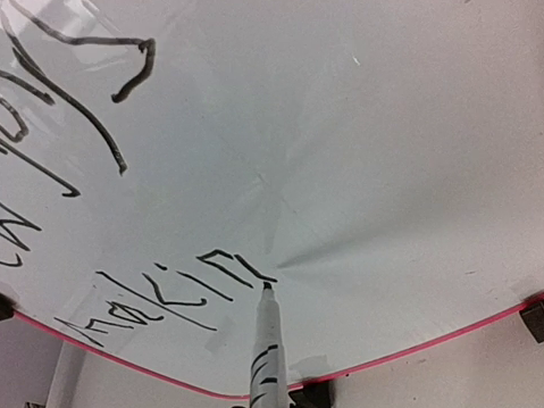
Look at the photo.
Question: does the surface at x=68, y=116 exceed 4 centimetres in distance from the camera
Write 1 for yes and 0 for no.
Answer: 1

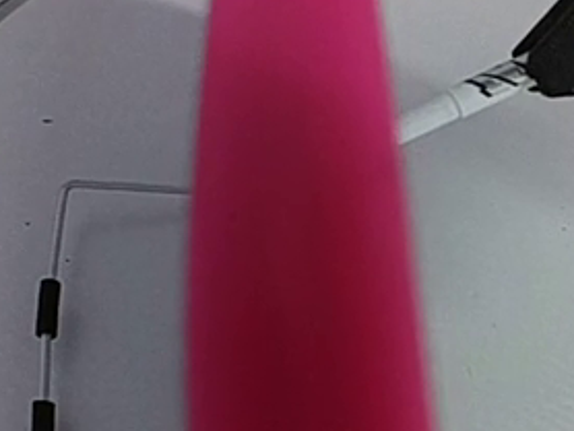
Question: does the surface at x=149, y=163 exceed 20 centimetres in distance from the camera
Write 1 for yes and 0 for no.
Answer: 1

